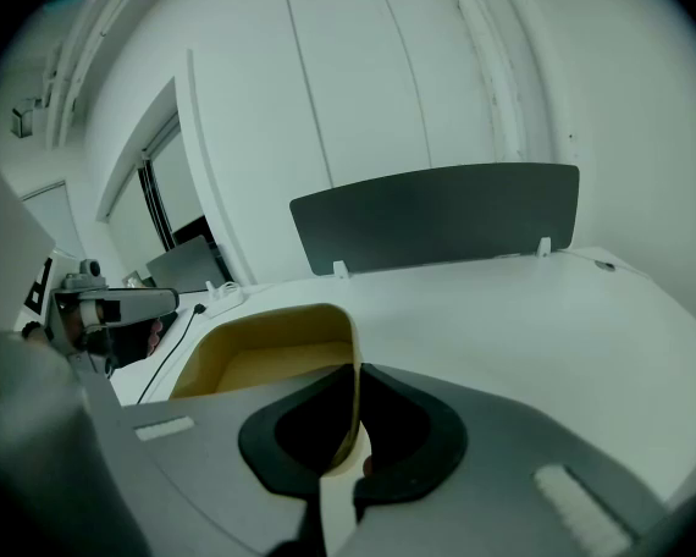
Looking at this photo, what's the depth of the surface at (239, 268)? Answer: 0.730 m or so.
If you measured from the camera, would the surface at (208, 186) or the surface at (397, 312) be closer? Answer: That would be the surface at (397, 312).
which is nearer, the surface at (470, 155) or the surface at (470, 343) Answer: I'd say the surface at (470, 343).
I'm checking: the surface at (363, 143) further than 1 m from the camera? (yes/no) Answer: no
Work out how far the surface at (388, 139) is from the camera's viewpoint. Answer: Roughly 0.435 m.
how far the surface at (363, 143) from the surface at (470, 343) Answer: Just about 0.554 m.
